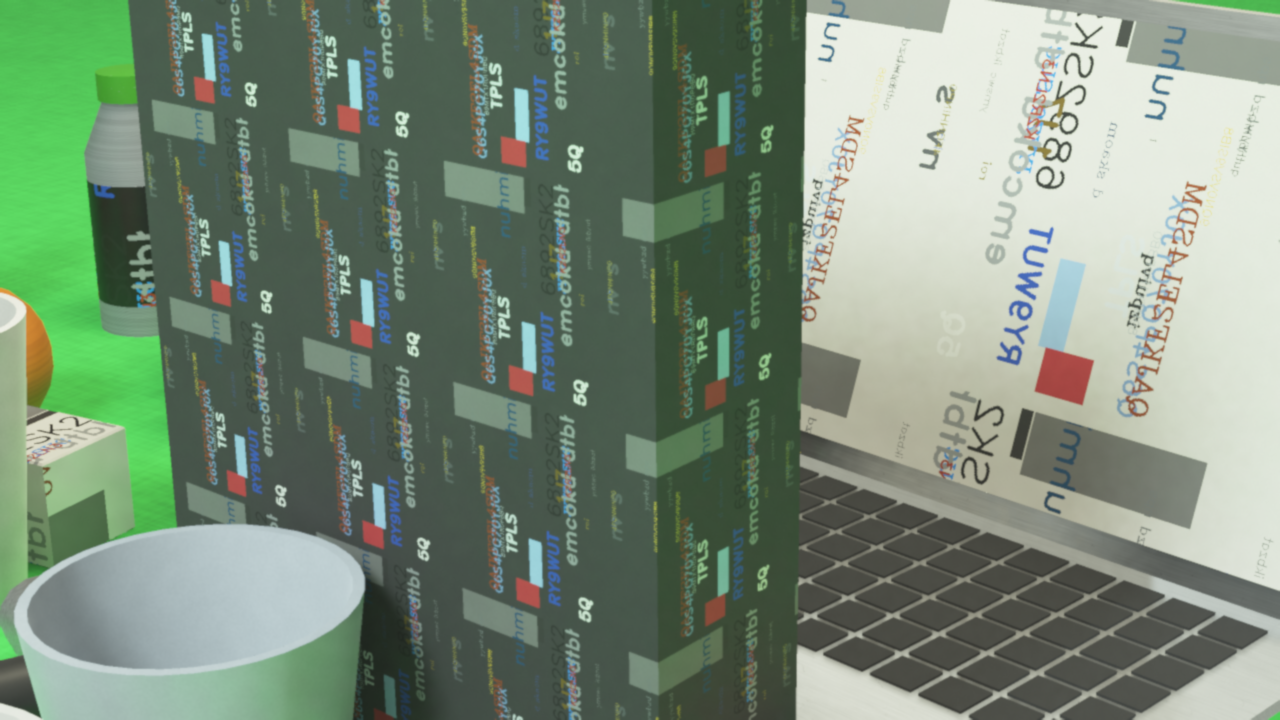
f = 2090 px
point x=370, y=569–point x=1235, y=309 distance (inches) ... 13
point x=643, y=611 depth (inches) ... 19
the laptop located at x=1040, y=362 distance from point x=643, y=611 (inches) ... 12
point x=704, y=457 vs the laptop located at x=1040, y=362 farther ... laptop located at x=1040, y=362
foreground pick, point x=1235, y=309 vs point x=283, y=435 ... point x=283, y=435
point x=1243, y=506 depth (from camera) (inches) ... 27
